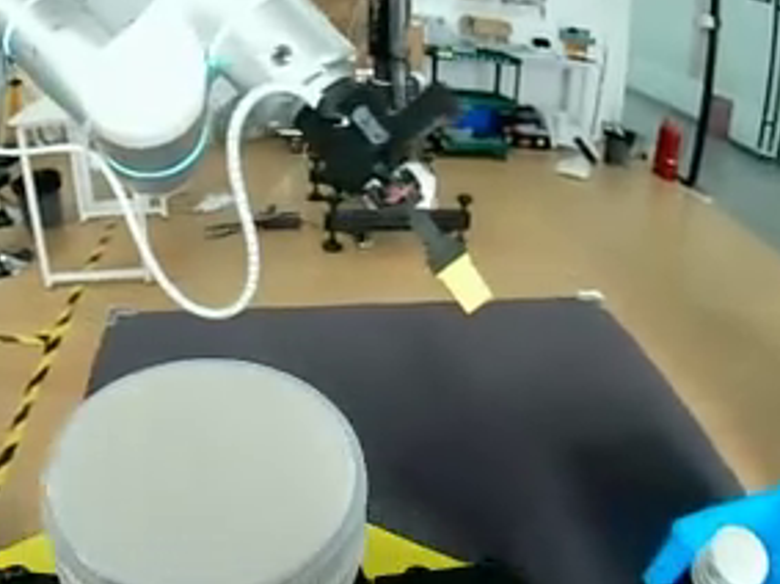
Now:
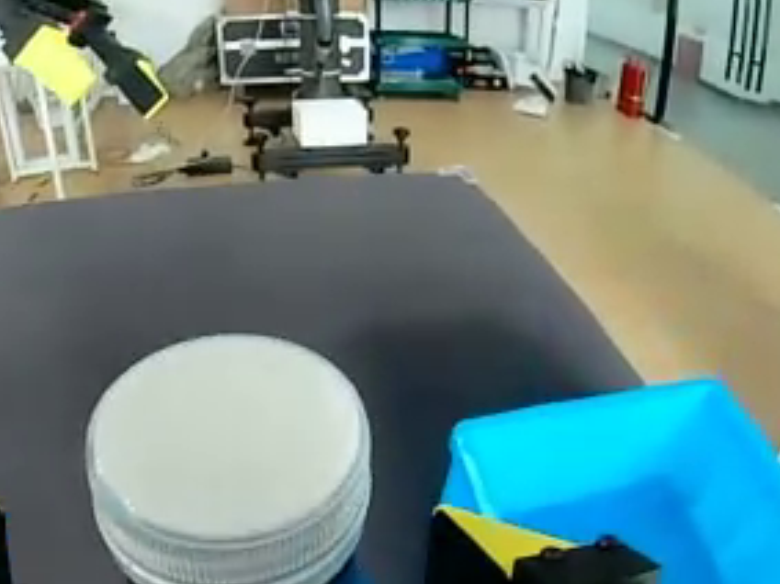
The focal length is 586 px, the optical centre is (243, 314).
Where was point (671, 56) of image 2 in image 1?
[706, 121]
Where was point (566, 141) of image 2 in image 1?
[606, 204]
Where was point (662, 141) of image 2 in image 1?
[694, 204]
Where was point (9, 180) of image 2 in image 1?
[77, 220]
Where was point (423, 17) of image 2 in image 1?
[473, 77]
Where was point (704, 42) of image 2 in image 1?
[734, 101]
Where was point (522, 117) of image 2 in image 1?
[565, 178]
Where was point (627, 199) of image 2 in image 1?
[665, 266]
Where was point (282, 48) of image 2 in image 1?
hidden
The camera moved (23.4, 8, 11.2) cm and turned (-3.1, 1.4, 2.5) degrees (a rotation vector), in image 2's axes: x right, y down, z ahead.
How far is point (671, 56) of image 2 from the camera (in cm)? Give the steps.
Same point in image 1: (706, 121)
Lens distortion: too large to triangulate
Estimated depth ≈ 291.1 cm
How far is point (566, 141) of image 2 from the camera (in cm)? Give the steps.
Same point in image 1: (606, 204)
Lens distortion: too large to triangulate
Estimated depth ≈ 285.2 cm
